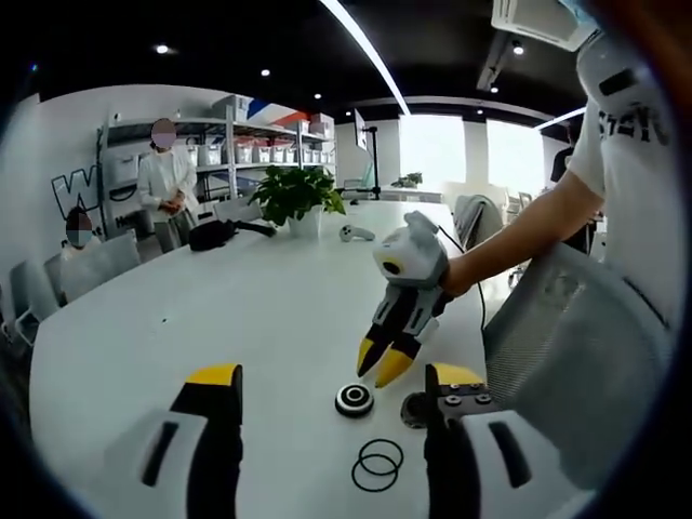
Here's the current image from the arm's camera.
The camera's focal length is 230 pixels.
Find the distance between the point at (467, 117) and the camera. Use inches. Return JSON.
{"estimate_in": 163.9}
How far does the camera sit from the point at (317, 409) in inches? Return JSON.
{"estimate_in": 8.8}
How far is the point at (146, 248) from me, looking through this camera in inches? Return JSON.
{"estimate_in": 53.4}
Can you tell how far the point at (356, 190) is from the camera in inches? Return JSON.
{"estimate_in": 83.0}
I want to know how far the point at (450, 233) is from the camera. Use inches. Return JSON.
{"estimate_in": 35.6}
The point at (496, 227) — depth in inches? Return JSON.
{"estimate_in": 30.1}
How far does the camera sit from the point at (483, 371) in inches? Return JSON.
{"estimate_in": 9.6}
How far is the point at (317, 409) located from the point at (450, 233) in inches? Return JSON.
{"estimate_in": 35.2}
